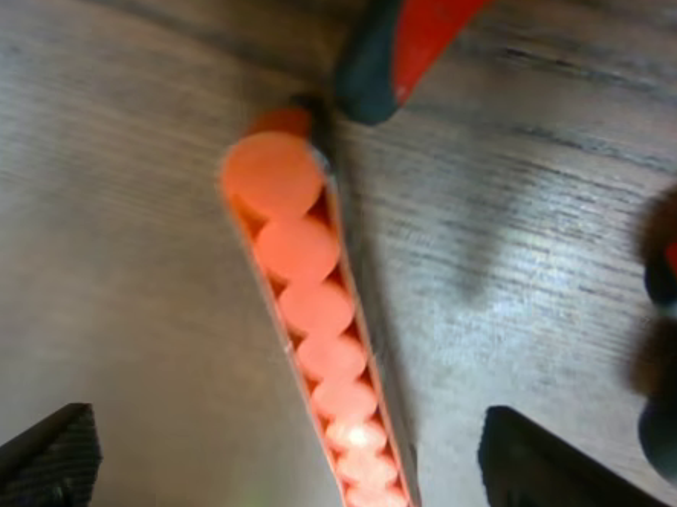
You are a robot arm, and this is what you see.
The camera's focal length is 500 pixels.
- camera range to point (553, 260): 3.9 inches
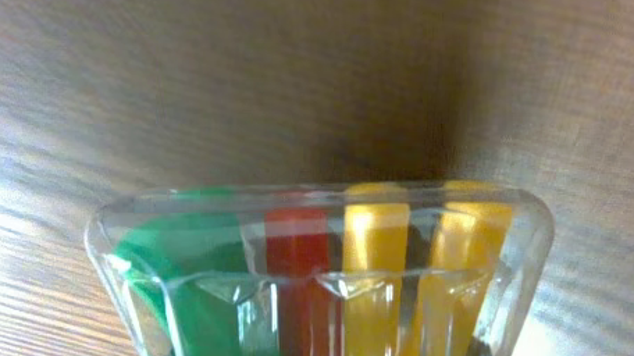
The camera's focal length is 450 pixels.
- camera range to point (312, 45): 3.9 inches
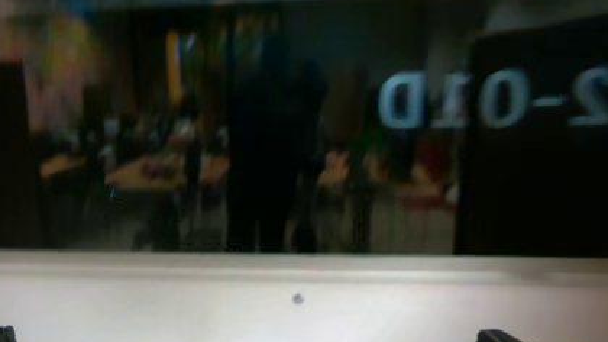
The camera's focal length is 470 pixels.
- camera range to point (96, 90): 31.3 inches
